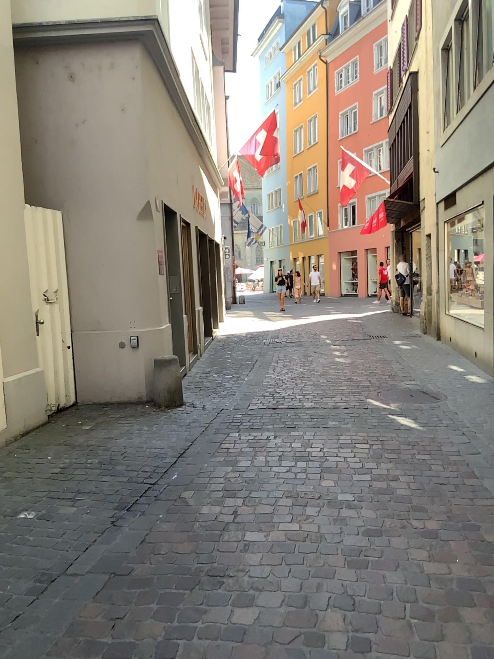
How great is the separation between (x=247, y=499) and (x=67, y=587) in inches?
47.4

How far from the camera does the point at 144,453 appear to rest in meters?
4.39

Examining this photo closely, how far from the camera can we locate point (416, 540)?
2.81 metres

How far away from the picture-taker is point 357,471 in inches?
150

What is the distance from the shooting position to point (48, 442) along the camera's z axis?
470cm

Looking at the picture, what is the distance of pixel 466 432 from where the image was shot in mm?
4613

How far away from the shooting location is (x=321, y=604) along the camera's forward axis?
2273mm

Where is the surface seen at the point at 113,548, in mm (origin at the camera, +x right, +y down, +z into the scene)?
(-703, 1151, 2867)

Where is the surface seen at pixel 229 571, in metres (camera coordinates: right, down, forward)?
(-0.09, 1.14, 2.57)

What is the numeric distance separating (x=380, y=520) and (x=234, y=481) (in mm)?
1058

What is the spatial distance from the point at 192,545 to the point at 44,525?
3.10ft

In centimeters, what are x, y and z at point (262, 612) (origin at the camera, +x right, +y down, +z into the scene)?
(6, 116, 223)

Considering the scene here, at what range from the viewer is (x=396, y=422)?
4953mm

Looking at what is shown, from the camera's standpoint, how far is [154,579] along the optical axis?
8.36 feet

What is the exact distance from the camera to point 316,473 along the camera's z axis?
3787mm
